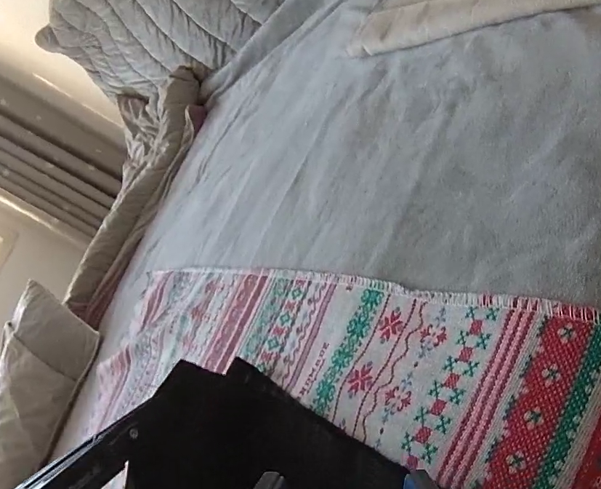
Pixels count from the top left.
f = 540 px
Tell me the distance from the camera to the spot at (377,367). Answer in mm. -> 225 millimeters
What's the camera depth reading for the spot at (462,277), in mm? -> 213 millimeters
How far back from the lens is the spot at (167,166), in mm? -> 1198 millimeters
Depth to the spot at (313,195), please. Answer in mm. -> 407 millimeters
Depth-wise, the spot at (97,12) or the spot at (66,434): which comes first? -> The spot at (66,434)
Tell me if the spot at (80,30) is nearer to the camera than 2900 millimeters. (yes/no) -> Yes
